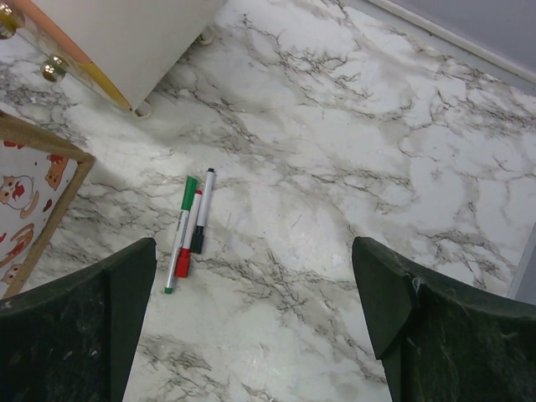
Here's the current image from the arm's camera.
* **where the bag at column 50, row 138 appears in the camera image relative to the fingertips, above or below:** Above.
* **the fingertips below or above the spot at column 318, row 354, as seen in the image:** Above.
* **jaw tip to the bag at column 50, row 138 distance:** 29.5 cm.
